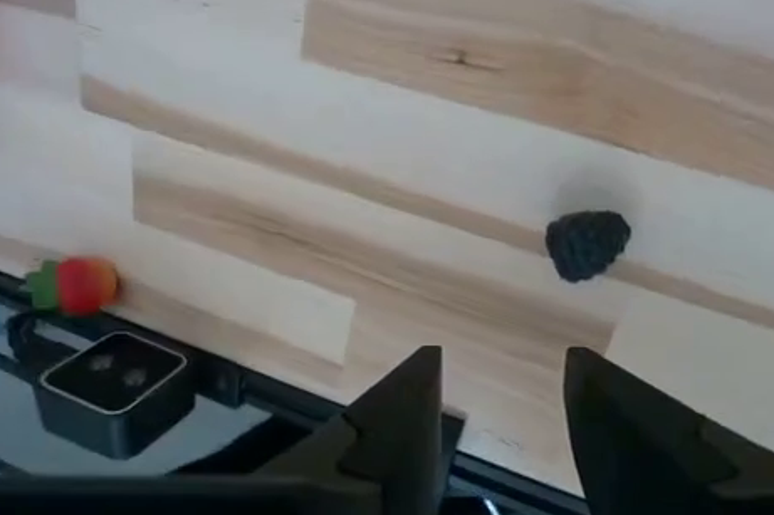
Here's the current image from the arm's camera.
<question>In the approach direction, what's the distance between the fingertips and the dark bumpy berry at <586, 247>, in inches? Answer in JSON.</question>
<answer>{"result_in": 2.7}</answer>
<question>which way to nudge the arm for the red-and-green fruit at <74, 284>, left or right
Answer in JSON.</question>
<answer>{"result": "left"}</answer>
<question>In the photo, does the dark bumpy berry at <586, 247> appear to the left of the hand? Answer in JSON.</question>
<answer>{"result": false}</answer>
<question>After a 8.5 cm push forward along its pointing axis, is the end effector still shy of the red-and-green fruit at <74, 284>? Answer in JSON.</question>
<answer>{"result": true}</answer>
